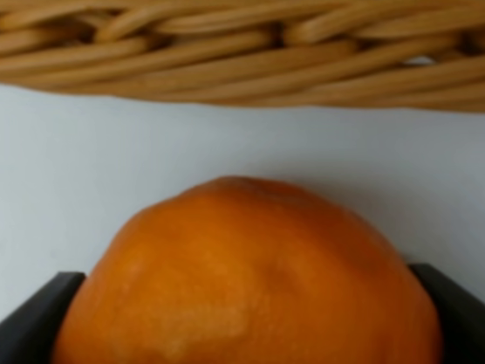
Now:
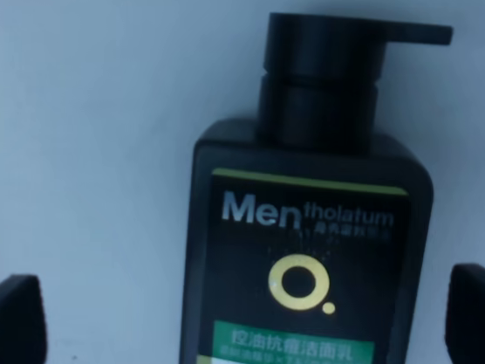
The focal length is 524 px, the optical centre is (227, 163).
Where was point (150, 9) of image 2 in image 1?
out of view
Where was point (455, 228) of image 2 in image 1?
out of view
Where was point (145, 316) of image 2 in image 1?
out of view
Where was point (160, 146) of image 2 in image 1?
out of view
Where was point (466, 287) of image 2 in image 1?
on the gripper
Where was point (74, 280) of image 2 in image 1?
out of view
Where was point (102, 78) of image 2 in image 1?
out of view
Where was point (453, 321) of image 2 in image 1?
on the gripper
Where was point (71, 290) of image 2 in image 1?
out of view
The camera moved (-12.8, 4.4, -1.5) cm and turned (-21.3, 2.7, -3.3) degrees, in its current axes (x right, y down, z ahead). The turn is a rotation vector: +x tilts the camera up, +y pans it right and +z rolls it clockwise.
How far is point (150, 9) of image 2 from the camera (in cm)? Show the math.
Same point in image 1: out of view, so can't triangulate
Depth by eye ≈ 17.8 cm
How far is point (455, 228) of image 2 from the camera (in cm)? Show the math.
Same point in image 1: out of view, so can't triangulate
Depth by eye ≈ 18.5 cm
